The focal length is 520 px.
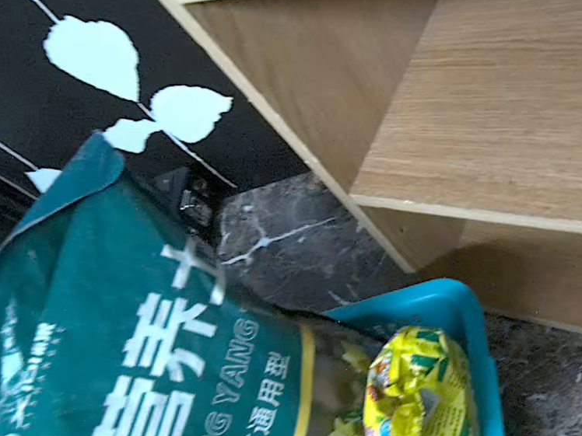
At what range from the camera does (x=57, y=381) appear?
24.0 cm

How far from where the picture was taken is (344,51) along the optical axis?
1.147ft

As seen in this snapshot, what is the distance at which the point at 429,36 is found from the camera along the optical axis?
1.266 ft

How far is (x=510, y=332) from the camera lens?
1.328 ft

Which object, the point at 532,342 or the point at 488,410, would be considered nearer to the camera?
the point at 488,410

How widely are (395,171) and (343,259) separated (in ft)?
0.77

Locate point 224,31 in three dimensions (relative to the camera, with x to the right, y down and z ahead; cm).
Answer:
(-2.8, -8.7, 29.7)

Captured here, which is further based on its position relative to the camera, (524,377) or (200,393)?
(524,377)

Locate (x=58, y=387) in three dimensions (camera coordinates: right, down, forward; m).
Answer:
(-0.089, 0.065, 0.239)

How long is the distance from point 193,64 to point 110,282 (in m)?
0.41

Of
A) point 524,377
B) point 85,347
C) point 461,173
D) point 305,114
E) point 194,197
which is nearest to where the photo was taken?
point 85,347

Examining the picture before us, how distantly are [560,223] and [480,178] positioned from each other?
0.06 m

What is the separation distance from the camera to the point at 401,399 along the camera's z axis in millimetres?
267

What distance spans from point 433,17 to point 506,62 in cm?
8.9

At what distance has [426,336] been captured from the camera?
27.1 centimetres

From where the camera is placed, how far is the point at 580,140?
260 millimetres

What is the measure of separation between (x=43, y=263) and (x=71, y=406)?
2.28 inches

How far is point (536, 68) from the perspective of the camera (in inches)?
12.03

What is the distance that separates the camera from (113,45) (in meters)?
0.63

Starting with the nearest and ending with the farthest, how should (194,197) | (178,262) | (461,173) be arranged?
(178,262) < (461,173) < (194,197)

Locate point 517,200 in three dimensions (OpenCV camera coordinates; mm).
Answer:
(123, -10, 267)

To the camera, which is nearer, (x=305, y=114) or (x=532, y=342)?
(x=305, y=114)

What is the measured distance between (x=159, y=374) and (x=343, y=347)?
98 millimetres
